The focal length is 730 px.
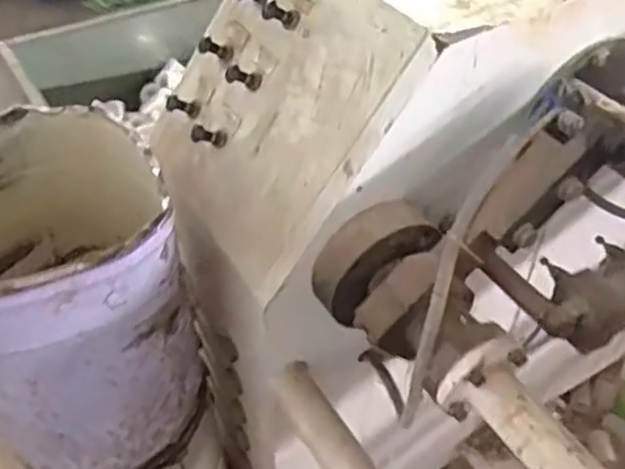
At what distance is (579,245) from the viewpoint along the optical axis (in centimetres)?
104.2

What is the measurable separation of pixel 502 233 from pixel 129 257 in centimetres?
35.2

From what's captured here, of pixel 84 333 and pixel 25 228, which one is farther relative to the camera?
pixel 25 228

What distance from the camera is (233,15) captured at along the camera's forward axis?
2.791 feet

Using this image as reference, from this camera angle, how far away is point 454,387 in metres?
0.672

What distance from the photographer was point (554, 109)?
27.61 inches

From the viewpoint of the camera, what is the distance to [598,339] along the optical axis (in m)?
0.757

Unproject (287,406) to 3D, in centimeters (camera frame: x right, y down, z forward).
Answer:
(-3.0, 19.8, 85.5)

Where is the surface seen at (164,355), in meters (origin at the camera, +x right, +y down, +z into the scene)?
(-0.163, 0.132, 0.800)

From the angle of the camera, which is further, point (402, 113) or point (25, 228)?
point (25, 228)

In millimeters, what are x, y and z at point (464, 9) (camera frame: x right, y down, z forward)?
(142, -212, 694)

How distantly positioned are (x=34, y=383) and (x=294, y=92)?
0.399m

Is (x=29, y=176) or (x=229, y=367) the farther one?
(x=229, y=367)

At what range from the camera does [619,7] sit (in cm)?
76.4

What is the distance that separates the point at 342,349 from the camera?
36.17 inches

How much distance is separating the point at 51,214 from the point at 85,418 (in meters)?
0.276

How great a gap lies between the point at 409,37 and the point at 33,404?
20.56 inches

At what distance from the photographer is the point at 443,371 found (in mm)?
684

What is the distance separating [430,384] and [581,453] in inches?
5.27

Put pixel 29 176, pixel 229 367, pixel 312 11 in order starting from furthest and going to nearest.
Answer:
pixel 229 367
pixel 29 176
pixel 312 11

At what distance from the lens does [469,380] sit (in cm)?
66.3

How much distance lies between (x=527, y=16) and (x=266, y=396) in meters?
0.514

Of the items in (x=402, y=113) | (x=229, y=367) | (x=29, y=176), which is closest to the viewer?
(x=402, y=113)
